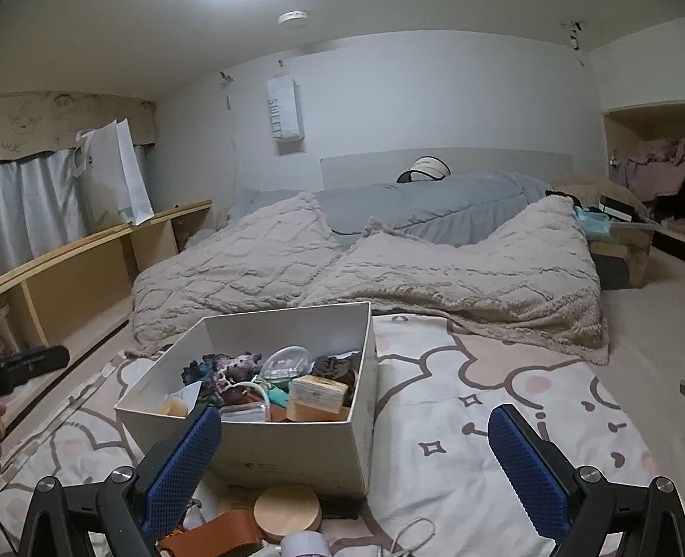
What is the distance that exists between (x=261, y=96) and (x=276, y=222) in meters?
0.746

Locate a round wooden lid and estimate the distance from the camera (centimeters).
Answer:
(288,513), 23.8 centimeters

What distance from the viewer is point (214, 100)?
1266 millimetres

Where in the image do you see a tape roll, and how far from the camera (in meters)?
(306, 553), 0.182 meters

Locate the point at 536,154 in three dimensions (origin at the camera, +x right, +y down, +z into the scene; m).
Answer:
(0.853, -0.587, 1.155)

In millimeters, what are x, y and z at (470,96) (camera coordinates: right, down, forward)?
(536, -806, 1133)

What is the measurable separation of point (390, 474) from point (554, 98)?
1598mm

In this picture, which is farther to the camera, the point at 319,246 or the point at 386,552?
the point at 319,246

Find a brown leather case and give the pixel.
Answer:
(209,538)

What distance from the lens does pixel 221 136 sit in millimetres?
1326

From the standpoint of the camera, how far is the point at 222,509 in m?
0.256

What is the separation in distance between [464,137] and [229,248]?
103.9 cm

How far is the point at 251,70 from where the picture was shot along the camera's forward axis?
1204 mm

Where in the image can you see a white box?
(302, 466)

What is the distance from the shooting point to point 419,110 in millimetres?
1193

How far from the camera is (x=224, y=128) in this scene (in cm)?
131.1

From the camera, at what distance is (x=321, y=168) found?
132.9 centimetres

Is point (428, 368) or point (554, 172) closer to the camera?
point (428, 368)

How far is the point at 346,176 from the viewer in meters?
1.323

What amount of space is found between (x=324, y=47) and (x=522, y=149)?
3.204 ft

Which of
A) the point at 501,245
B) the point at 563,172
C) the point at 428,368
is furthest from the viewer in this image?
the point at 563,172
